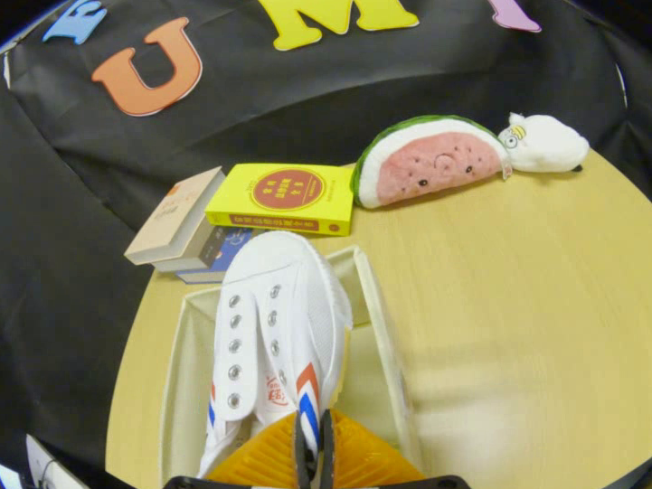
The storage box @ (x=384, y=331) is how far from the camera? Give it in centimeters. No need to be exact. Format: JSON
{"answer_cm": 18}

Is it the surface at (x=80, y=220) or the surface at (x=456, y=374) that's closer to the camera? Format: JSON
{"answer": "surface at (x=456, y=374)"}

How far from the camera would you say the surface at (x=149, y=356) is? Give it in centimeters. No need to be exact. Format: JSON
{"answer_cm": 43}

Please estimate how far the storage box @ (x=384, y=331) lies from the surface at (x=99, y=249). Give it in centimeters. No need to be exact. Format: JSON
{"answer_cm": 96}

